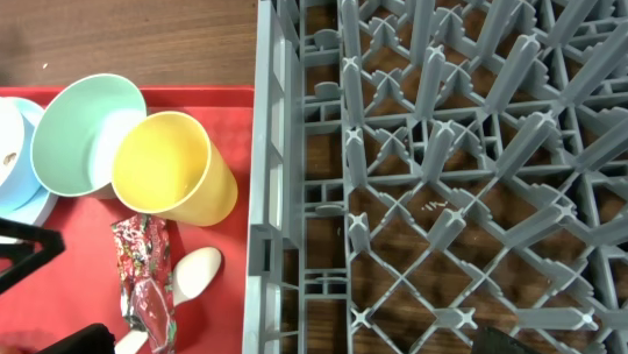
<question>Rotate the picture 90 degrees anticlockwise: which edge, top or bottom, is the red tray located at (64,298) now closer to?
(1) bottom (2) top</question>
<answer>1</answer>
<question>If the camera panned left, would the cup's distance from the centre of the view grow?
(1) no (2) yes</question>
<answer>1</answer>
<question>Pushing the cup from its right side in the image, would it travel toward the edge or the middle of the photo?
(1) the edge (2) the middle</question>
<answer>1</answer>
